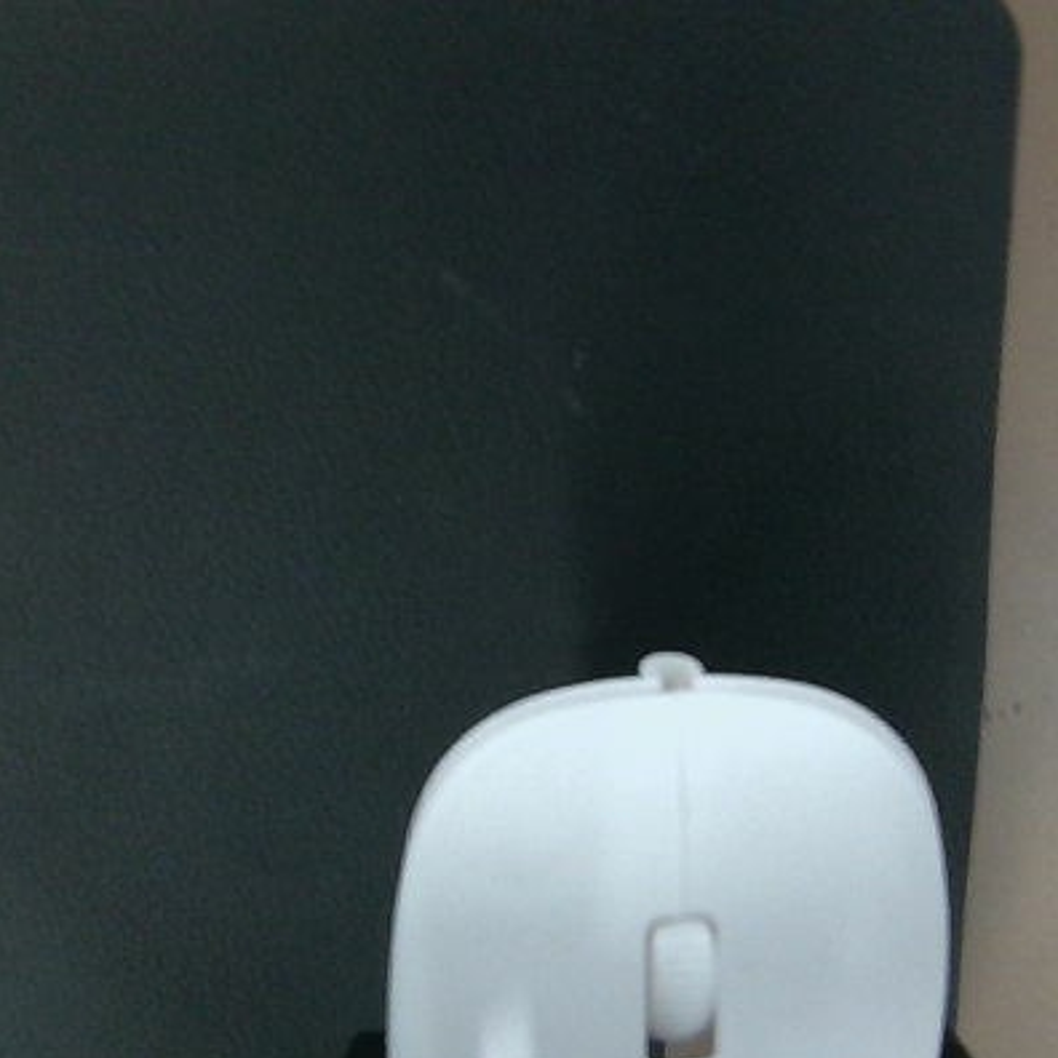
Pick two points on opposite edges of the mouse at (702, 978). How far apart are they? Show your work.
Physical size ~ 5.6 cm
Opposite edges: (390, 954), (944, 998)
Apparent size = sqrt((944 - 390)**2 + (998 - 954)**2) = 556 px
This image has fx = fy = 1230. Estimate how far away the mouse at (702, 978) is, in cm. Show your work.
Depth = focal length * physical size / apparent size = 1230 * 5.6 / 556 = 12.4 cm
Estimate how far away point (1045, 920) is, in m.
0.210
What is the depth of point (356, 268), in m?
0.174
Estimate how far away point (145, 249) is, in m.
0.171
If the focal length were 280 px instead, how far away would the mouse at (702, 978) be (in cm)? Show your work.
Depth = focal length * physical size / apparent size = 280 * 5.6 / 556 = 2.8 cm
